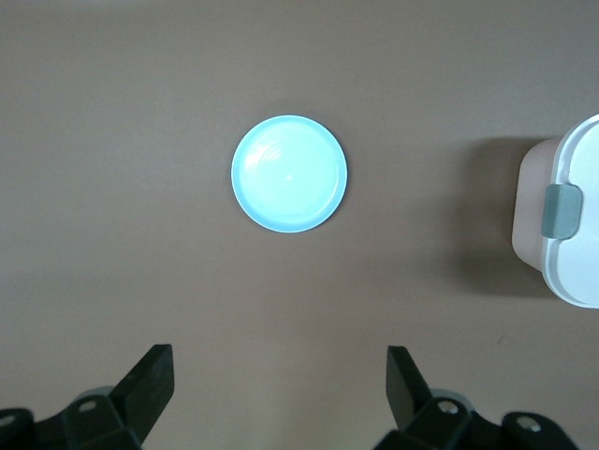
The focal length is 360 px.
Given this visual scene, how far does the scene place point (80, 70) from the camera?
0.594m

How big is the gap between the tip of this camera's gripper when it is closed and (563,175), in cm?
43.2

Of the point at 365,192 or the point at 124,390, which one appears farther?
the point at 365,192

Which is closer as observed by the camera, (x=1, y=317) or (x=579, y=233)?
(x=579, y=233)

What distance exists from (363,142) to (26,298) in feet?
2.176

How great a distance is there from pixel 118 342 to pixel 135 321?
0.055 m

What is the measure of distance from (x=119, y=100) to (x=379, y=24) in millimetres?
436

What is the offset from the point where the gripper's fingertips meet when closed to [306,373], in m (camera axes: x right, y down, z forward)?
(0.017, 0.194, 0.479)

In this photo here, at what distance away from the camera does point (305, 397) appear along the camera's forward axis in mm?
650

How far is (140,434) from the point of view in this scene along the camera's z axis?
0.120 meters

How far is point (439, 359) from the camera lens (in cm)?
62.4

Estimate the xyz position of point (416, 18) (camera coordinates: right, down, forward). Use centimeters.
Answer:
(17.4, -32.2, 55.0)

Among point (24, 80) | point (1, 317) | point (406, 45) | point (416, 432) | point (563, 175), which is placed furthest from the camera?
point (1, 317)

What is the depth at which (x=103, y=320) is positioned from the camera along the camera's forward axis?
654 millimetres

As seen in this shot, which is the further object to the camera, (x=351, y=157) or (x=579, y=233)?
(x=351, y=157)

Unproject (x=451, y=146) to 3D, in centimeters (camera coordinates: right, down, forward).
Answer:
(23.7, -13.0, 57.3)

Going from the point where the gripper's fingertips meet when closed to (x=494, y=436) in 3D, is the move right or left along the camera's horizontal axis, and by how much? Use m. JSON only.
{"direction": "right", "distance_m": 0.063}

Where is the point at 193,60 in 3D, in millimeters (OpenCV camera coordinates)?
(-176, -271, 580)

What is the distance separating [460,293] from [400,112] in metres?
0.314

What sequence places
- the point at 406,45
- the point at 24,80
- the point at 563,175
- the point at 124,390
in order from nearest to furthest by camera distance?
the point at 124,390 → the point at 563,175 → the point at 406,45 → the point at 24,80

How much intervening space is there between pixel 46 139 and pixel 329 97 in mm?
486

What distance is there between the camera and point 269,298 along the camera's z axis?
24.73 inches

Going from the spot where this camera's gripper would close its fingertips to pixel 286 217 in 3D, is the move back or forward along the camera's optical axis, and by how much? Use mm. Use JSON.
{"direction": "forward", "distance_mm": 437}

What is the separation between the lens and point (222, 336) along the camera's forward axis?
0.644 meters

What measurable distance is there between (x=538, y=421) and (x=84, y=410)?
12.5 centimetres

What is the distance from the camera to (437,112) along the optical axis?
1.862ft

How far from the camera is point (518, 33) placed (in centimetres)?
54.4
